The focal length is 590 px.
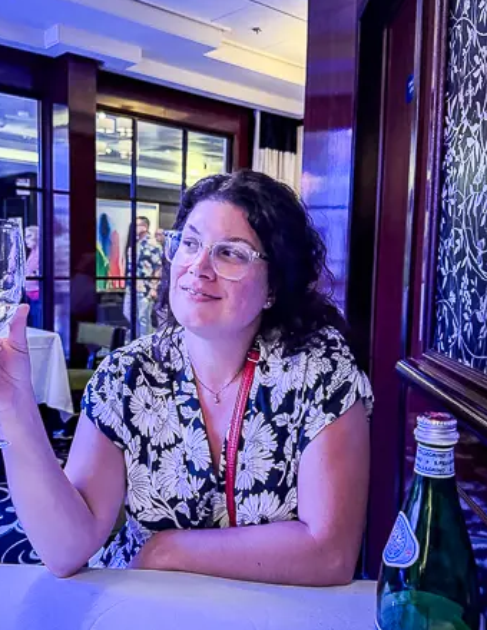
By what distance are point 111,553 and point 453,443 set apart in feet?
2.97

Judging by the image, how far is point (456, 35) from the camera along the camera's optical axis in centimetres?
109

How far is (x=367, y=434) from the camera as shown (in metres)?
1.15

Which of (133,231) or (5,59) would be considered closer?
(5,59)

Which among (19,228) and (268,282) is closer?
(19,228)

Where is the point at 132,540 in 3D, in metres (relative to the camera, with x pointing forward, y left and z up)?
(1.16, 0.22, -0.44)

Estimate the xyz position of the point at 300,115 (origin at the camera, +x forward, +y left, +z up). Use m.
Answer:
(6.49, -0.62, 2.22)

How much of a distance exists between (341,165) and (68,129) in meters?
3.14

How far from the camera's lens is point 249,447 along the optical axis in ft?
3.74

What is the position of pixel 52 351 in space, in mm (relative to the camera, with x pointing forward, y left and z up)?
(3793, 1252, -238)

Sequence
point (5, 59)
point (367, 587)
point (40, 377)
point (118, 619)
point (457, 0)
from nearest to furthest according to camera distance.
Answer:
point (118, 619) < point (367, 587) < point (457, 0) < point (40, 377) < point (5, 59)

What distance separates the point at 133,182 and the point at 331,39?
3500 millimetres

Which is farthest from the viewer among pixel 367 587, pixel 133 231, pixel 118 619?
pixel 133 231

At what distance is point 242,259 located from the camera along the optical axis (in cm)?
120

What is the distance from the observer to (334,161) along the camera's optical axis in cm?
242

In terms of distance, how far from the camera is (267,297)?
128 cm

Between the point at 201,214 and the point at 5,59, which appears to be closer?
the point at 201,214

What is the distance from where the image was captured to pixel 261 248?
1241 millimetres

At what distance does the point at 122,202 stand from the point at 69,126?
98 cm

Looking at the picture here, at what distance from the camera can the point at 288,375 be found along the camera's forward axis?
1.20 m

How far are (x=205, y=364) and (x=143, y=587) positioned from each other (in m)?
0.51

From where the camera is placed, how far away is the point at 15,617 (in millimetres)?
727

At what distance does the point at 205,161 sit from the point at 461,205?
550cm
